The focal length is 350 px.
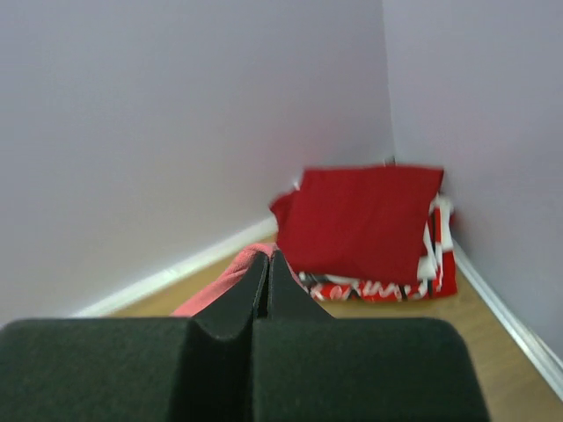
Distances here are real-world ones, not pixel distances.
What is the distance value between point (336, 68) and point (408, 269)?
32.8cm

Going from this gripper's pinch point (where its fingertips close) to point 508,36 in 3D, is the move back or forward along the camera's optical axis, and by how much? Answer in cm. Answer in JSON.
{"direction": "forward", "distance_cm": 17.6}

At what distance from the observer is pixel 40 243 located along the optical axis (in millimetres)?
591

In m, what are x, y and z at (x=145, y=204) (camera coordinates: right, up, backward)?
(-0.245, 0.015, -0.610)

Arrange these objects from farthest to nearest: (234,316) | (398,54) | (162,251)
1. (162,251)
2. (398,54)
3. (234,316)

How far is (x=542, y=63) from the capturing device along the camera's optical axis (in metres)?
0.31

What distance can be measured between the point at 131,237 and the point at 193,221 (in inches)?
4.69

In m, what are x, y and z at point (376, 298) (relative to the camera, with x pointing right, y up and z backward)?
(0.149, -0.139, -0.558)

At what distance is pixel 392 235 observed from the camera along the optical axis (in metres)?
0.52

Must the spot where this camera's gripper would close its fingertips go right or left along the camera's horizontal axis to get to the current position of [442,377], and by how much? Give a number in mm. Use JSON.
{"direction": "right", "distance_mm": 20}

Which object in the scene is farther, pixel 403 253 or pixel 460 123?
pixel 403 253

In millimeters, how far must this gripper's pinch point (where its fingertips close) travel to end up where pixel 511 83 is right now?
347

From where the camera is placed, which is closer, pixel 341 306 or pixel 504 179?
pixel 504 179

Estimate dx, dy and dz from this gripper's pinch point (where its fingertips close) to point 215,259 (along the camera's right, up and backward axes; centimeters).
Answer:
(-14.1, -8.2, -59.7)

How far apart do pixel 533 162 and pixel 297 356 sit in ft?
1.45

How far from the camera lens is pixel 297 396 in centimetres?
3.0

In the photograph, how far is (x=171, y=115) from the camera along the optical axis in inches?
19.90

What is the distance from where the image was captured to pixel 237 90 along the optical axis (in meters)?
0.51

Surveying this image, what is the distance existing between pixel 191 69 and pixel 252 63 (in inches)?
3.41

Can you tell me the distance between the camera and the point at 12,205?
52.0cm

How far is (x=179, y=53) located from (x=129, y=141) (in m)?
0.15

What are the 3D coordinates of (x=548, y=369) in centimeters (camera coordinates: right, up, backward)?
(36.9, -21.9, -47.7)

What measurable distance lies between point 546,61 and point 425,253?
296mm

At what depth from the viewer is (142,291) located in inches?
29.93

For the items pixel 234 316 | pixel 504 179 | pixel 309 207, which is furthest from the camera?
pixel 309 207

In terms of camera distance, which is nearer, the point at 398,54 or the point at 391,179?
the point at 398,54

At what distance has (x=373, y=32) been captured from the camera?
51.8 cm
